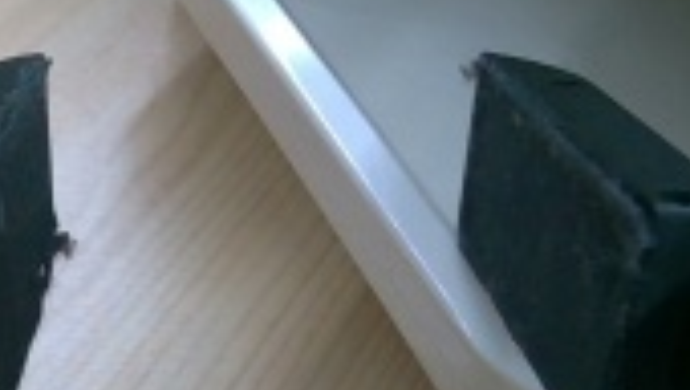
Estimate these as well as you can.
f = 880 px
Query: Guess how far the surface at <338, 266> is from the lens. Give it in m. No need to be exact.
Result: 0.18 metres.
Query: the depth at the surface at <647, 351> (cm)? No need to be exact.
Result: Close to 8 centimetres.
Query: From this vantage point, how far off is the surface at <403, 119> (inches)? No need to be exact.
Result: Looks like 8 inches.
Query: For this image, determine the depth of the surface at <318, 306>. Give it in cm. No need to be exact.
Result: I'd estimate 18 centimetres.
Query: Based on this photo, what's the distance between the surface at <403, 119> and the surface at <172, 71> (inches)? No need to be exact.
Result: I'd say 2 inches.
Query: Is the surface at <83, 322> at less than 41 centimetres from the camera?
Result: Yes
